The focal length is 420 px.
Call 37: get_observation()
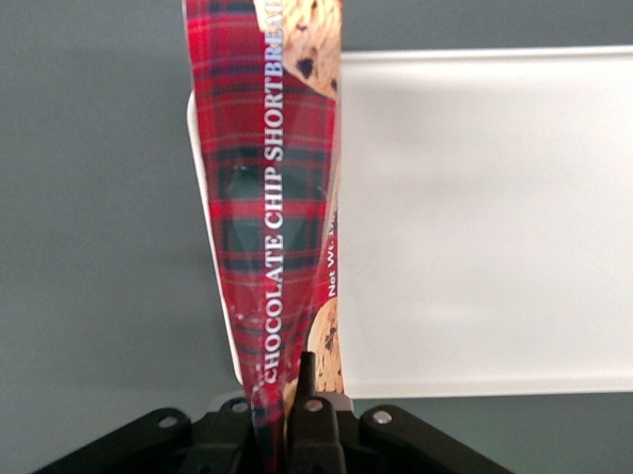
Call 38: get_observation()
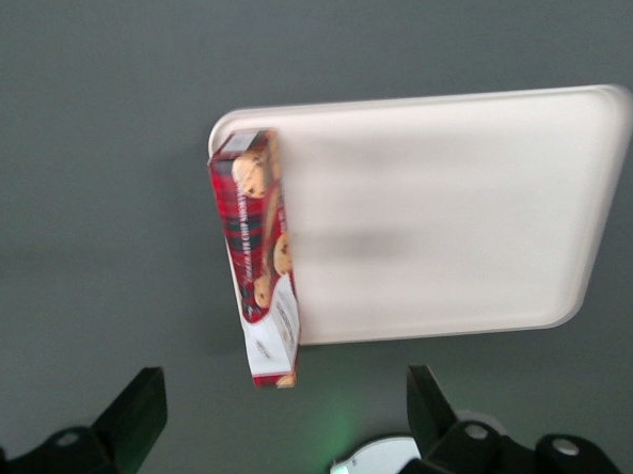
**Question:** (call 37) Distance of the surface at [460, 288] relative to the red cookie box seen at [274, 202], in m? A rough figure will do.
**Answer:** 0.24 m

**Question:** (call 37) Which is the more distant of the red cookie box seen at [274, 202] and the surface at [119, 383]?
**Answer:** the surface at [119, 383]

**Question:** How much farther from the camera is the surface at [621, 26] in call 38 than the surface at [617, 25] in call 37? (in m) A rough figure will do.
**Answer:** 0.07 m

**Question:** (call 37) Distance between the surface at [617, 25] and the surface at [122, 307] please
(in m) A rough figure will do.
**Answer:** 0.37 m

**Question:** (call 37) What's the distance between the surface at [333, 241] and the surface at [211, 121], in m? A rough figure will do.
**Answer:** 0.09 m

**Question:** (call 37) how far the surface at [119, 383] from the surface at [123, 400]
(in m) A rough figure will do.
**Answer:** 0.02 m

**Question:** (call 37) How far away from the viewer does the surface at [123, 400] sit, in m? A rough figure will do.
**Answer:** 0.36 m

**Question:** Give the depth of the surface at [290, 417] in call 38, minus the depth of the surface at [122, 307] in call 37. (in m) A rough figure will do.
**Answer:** 0.16 m

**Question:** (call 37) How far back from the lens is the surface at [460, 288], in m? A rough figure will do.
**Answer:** 0.30 m

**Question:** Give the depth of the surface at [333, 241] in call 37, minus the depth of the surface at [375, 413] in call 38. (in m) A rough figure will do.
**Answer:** -0.30 m

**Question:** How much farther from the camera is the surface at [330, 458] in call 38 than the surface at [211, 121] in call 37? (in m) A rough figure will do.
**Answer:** 0.42 m

